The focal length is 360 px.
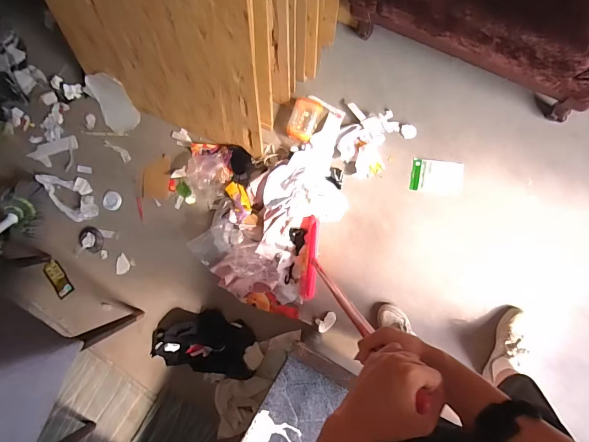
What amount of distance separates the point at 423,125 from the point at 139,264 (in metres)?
1.34

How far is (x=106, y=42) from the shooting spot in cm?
135.7

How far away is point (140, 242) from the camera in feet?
5.42

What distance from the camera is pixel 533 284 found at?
4.137ft

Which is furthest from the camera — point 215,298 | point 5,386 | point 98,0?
point 215,298

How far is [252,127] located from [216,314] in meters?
0.79

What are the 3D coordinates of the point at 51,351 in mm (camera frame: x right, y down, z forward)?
(-728, 392, 1127)

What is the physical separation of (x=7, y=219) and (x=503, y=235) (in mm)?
2113

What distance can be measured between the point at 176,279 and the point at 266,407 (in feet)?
2.46

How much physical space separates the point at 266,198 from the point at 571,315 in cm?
118.1

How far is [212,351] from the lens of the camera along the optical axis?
1.50 metres

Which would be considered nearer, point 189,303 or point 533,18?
point 533,18

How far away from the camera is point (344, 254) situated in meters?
1.39

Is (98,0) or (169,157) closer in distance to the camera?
(98,0)

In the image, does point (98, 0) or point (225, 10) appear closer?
point (225, 10)

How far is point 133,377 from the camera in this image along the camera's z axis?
160.7 centimetres

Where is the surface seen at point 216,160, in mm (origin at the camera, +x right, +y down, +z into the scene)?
(-302, -241, 1432)

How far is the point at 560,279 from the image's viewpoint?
4.106ft

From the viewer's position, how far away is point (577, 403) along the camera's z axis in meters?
1.24

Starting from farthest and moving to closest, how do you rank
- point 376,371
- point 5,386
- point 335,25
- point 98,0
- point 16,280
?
point 16,280 → point 335,25 → point 98,0 → point 5,386 → point 376,371

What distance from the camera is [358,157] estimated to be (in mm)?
1354

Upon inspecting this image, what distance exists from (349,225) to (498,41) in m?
0.75

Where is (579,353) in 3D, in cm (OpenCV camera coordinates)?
(101.9, 47.2, 122.3)
